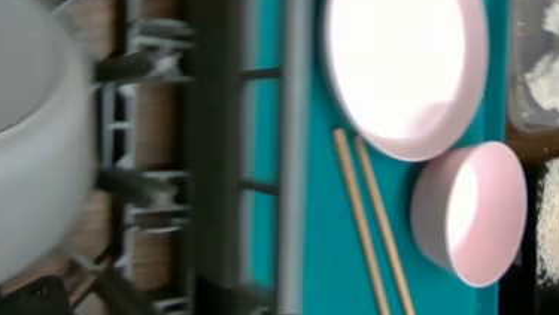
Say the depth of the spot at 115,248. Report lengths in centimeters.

That's 26.5 cm.

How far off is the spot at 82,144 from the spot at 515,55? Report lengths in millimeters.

Close to 448 mm.

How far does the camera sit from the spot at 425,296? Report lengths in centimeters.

43.1 cm, roughly.

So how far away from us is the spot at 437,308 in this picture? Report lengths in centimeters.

I'd say 44.2 cm.

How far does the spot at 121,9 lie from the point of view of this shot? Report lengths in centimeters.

25.6 cm from the camera.

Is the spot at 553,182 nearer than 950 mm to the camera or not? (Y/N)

Y.

